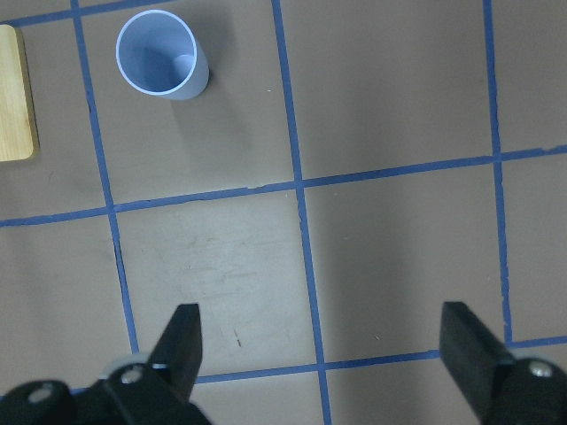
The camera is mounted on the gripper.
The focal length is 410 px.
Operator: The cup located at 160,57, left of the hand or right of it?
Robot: Confirmed: left.
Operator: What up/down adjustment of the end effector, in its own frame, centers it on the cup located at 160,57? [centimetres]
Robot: It's 14.6 centimetres up.
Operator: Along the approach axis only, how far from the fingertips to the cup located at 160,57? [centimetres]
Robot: 34.5 centimetres.
